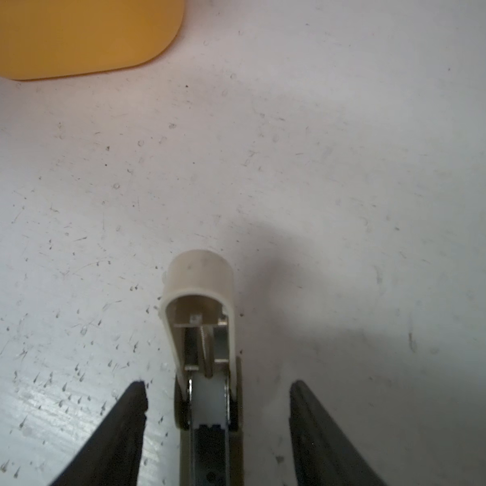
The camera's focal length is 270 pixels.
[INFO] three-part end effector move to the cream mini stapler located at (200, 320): 0.4 cm left; 3.1 cm up; 0.0 cm back.
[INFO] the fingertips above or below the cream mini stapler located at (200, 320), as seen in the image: Below.
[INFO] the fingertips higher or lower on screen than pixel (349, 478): Higher.
